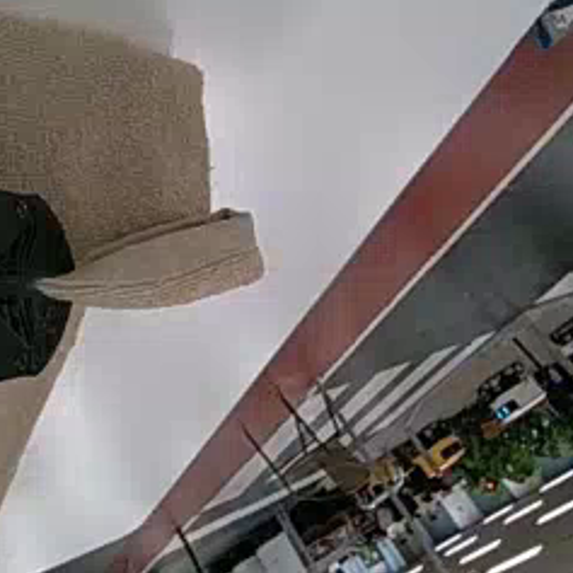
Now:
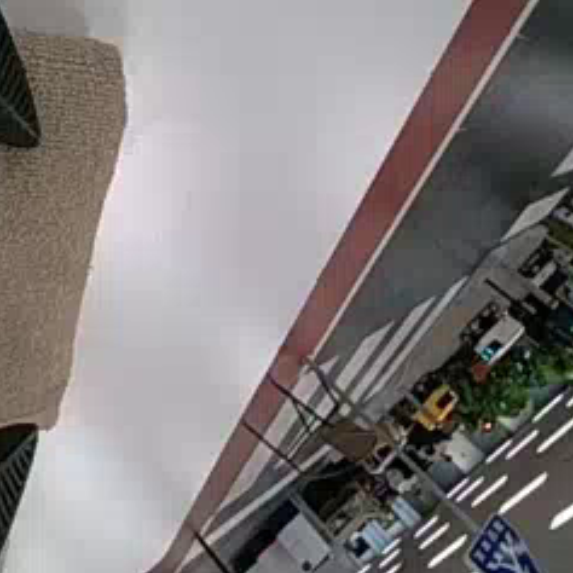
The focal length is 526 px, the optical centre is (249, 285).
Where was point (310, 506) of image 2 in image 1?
[295, 527]
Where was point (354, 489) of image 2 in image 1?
[342, 520]
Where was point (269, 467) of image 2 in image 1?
[261, 480]
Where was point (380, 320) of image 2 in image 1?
[397, 357]
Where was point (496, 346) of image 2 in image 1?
[513, 407]
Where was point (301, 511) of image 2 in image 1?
[285, 530]
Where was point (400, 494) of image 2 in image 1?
[388, 535]
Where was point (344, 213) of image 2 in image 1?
[336, 260]
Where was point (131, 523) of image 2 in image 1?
[114, 486]
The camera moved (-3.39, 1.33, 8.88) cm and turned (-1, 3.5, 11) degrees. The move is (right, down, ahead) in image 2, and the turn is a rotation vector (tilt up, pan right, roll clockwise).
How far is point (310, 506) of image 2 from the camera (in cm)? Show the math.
Same point in image 1: (295, 527)
Lens distortion: small
Corrected for the turn = (295, 527) rotated by (1, -3.5, -11) degrees = (307, 505)
Shift in x = 307 − 310 = -3 px, too small to triangulate
Estimated depth ≈ 865.7 cm
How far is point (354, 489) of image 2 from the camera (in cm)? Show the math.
Same point in image 1: (342, 520)
Lens distortion: small
Corrected for the turn = (342, 520) rotated by (1, -3.5, -11) degrees = (350, 488)
Shift in x = 350 − 354 = -4 px, too small to triangulate
Estimated depth ≈ 909.7 cm
